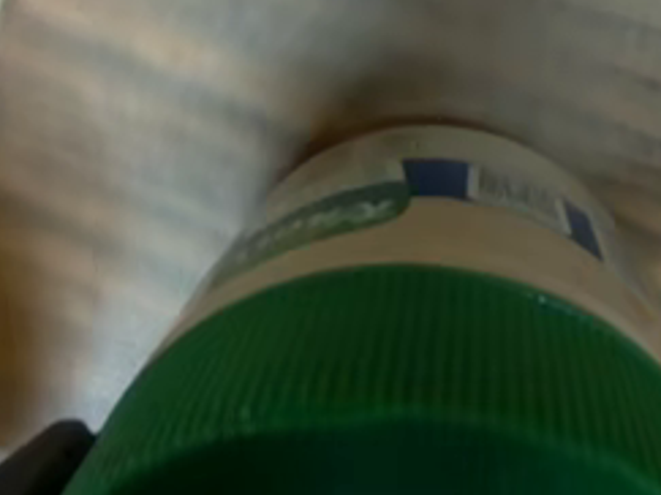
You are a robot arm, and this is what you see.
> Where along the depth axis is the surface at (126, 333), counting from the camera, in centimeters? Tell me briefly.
In this image, the depth of the surface at (126, 333) is roughly 16 centimeters.
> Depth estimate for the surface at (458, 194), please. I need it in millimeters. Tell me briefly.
The distance between the lens and the surface at (458, 194) is 104 millimeters.
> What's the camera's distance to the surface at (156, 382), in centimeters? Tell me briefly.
Looking through the camera, the surface at (156, 382) is about 8 centimeters away.
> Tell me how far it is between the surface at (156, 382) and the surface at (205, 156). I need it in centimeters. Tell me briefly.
The surface at (205, 156) lies at a distance from the surface at (156, 382) of about 7 centimeters.
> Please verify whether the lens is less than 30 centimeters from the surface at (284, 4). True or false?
true
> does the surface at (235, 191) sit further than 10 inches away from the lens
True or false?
false
